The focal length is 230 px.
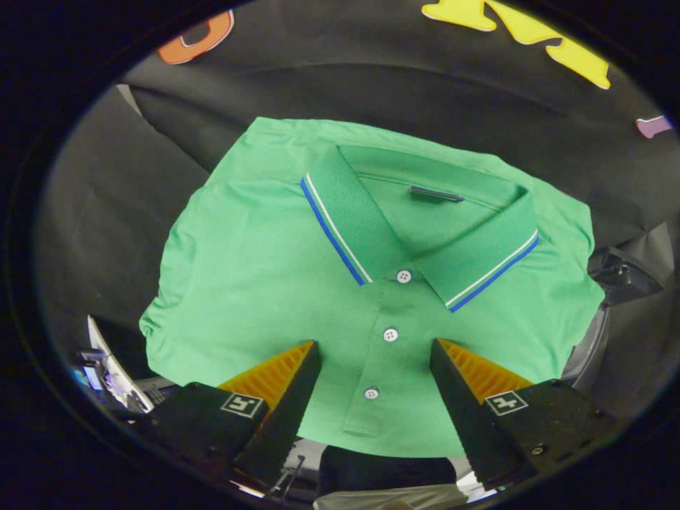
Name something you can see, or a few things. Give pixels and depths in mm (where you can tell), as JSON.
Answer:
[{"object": "white panel", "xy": [112, 368]}, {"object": "dark fixture", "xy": [622, 278]}, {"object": "folded green polo shirt", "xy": [257, 262], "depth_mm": 149}]

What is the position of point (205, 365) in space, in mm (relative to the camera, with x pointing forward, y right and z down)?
(136, -113, 98)

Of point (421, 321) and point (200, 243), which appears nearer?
point (421, 321)

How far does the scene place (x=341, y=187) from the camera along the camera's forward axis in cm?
14.6

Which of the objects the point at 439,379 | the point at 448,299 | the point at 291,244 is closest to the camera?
the point at 439,379

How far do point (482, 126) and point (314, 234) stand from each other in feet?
1.967

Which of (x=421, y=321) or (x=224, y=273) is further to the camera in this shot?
(x=224, y=273)

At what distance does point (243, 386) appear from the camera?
0.082 m

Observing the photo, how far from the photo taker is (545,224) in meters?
0.131

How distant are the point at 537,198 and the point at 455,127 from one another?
0.493m

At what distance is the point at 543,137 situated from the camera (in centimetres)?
33.7

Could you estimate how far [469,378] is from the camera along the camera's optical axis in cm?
7.9

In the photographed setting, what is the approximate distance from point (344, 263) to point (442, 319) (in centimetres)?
7.4

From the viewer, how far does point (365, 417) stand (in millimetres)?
112

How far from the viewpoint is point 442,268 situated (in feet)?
0.419

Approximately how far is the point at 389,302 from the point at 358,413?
9.0 cm

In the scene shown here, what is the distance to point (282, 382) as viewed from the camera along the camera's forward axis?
0.090 m

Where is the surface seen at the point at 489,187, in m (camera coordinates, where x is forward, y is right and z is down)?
(0.134, 0.107, -0.059)
